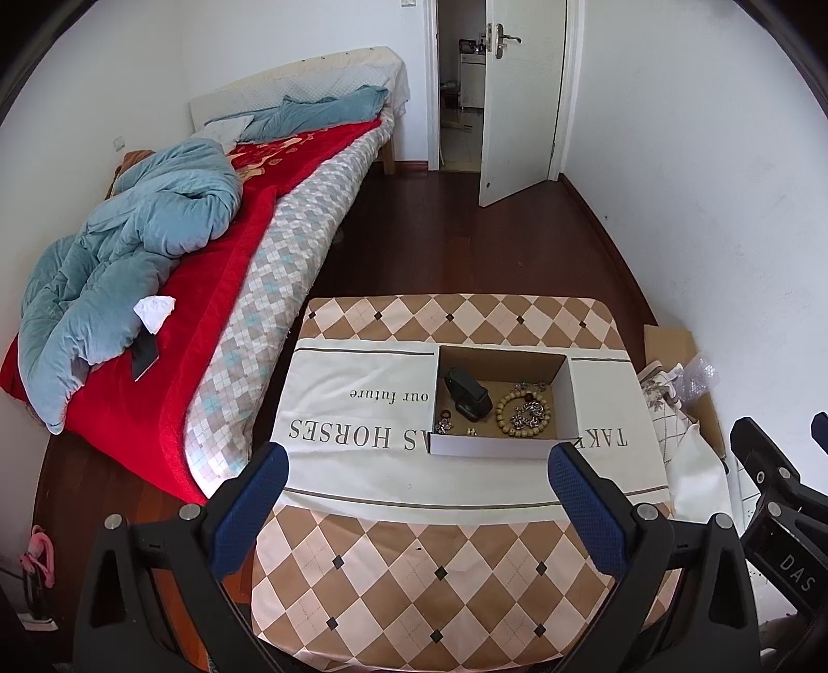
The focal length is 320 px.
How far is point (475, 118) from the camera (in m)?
3.197
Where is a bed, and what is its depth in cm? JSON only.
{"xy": [170, 289], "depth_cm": 55.5}
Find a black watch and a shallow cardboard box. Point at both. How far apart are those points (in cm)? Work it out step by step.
Black watch: pixel (468, 396), depth ≈ 39.7 cm
Shallow cardboard box: pixel (566, 401), depth ≈ 37.7 cm
Gap across the image ≈ 12.9 cm
Depth gap = 39.7 − 37.7 = 2.0 cm
Distance = √(gap across the image² + depth gap²) = √(12.9² + 2.0²) = 13.1 cm
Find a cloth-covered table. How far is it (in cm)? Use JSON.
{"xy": [403, 558], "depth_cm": 31.2}
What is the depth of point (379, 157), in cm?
191.2
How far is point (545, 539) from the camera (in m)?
0.315
